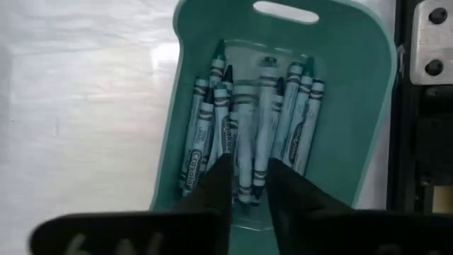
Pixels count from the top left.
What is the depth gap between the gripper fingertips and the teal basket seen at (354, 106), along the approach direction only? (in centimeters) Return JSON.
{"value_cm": 2.9}
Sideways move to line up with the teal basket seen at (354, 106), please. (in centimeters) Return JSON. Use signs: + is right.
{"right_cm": 6.0}
